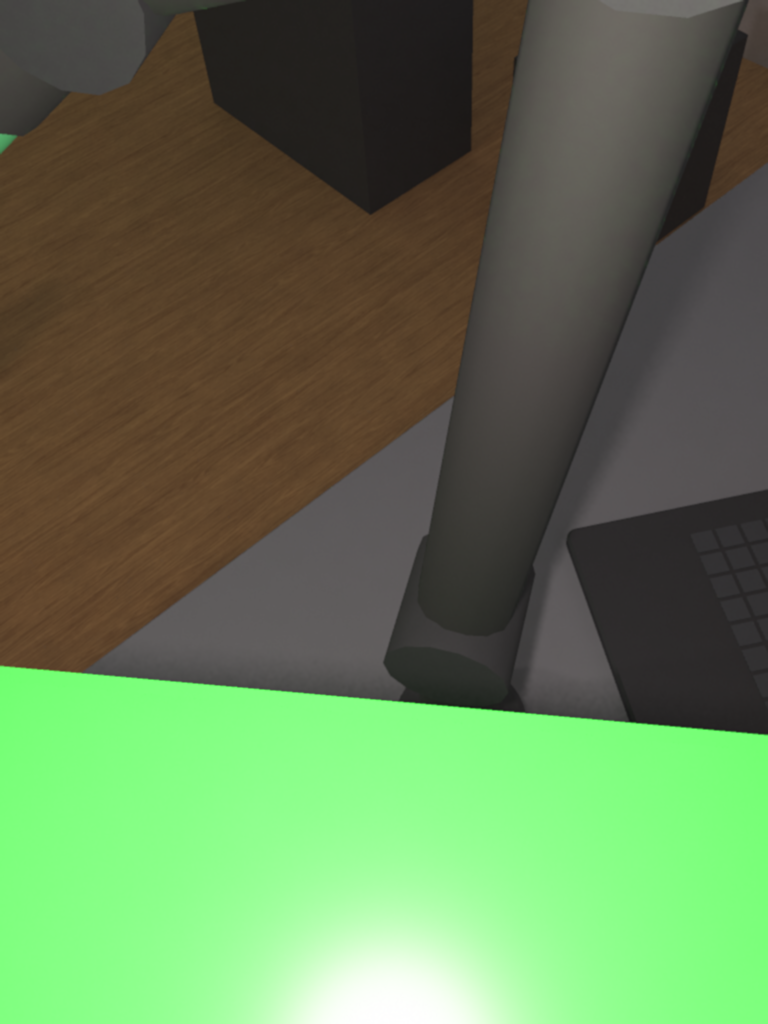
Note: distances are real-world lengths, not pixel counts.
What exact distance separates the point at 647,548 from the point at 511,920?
1.744 ft

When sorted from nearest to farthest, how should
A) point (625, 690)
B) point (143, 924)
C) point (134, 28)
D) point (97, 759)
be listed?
1. point (143, 924)
2. point (97, 759)
3. point (134, 28)
4. point (625, 690)

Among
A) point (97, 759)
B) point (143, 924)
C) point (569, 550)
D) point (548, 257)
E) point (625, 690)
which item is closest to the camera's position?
point (143, 924)

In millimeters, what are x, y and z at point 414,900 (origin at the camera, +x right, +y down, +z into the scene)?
(7, 87, 225)

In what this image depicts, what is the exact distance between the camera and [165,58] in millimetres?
2615

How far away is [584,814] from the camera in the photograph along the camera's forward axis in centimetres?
23.4

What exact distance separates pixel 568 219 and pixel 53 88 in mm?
203

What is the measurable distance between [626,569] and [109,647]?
116.2cm

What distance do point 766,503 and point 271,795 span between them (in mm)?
591

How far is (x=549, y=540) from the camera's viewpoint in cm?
74.7

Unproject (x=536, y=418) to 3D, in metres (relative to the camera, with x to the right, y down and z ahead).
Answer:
(0.051, -0.031, 0.334)

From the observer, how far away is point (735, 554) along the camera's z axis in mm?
715

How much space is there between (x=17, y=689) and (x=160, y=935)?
75 mm

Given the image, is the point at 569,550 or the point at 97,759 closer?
the point at 97,759

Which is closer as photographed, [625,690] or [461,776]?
[461,776]

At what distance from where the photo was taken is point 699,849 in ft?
0.747

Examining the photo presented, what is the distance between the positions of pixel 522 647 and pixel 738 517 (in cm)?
18.9

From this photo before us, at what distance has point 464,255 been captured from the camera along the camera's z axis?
213.9 cm

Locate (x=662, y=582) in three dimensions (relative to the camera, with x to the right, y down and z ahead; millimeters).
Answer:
(197, 50, 708)

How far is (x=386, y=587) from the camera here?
0.733m

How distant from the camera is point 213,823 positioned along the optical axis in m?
0.238

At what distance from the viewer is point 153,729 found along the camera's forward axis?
0.826 feet

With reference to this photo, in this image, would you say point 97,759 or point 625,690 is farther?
point 625,690
